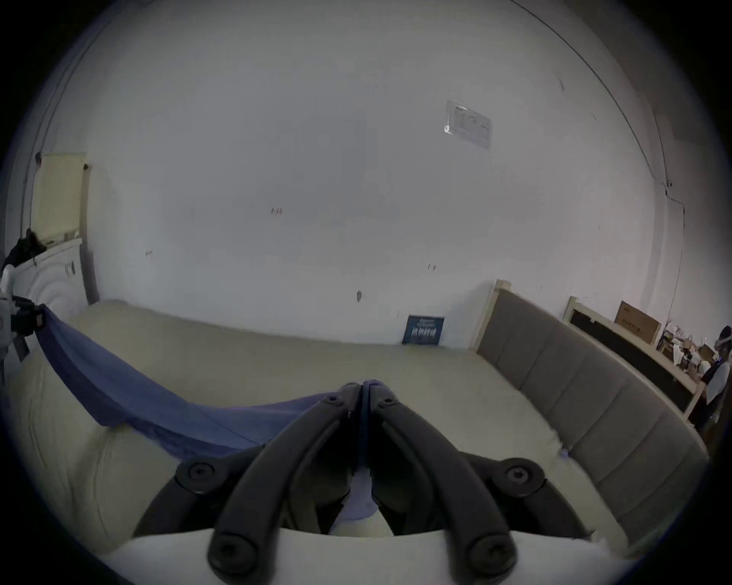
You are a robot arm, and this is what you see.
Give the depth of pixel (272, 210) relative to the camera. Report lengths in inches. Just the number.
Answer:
25.9
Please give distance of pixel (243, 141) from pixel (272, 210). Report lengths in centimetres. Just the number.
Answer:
28.7
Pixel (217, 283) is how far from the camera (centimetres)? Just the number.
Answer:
70.4
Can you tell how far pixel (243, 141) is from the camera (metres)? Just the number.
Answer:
0.553
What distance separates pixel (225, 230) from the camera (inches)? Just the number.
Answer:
25.6
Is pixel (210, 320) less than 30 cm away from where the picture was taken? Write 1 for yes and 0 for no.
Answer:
0
